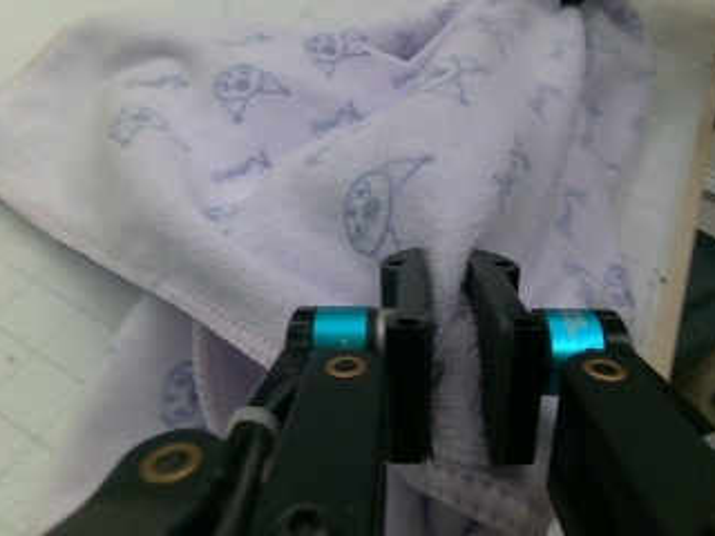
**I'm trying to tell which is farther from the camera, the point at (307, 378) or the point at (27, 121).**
the point at (27, 121)

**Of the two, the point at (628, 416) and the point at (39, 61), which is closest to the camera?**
the point at (628, 416)

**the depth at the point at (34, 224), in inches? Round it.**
approximately 8 in

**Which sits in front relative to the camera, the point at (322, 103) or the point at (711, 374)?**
the point at (322, 103)

